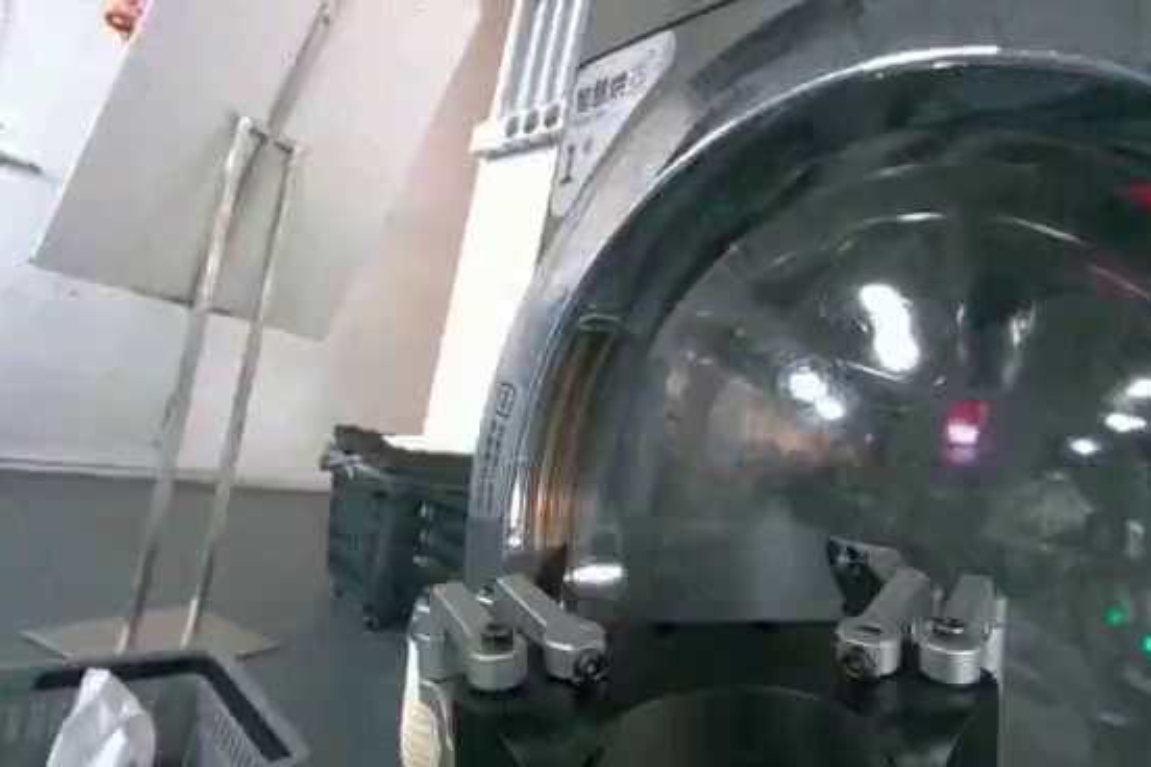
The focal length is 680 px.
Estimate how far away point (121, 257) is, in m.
1.22
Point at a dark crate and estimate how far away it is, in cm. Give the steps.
Position in the image: (405, 532)
Opposite edges: (384, 629), (397, 446)
Size in the image = sqrt((397 - 384)**2 + (629 - 446)**2) = 183 px
Physical size ~ 43.0 cm
Distance from the camera = focal length * physical size / size in the image = 680 * 43.0 / 183 = 159.8 cm
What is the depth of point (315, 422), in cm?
307.6
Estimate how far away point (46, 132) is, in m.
2.38
